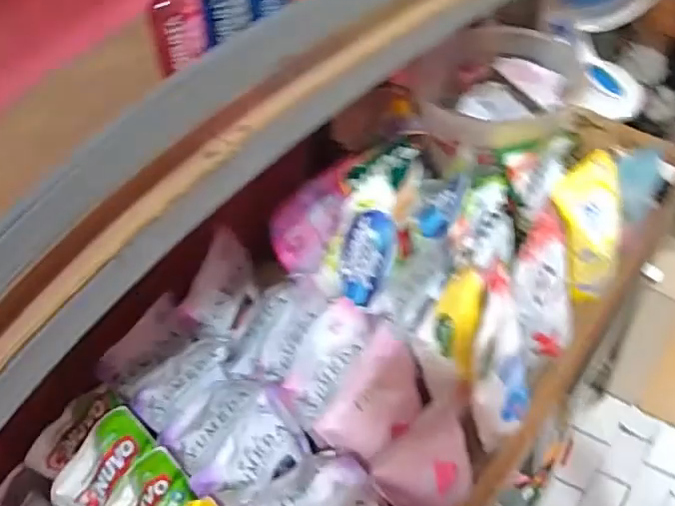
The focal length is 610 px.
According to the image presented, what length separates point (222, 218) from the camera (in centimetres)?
72.3

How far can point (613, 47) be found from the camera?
163.2cm

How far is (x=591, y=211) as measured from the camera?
73.0 centimetres

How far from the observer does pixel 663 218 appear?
34.91 inches

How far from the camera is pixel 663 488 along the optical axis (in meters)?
1.291

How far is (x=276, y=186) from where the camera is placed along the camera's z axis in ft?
2.767

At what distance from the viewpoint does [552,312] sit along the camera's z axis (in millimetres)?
699

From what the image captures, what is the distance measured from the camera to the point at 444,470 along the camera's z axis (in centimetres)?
59.0

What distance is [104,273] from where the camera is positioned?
0.389 metres

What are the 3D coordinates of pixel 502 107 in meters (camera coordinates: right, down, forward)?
(0.252, -0.232, 0.924)
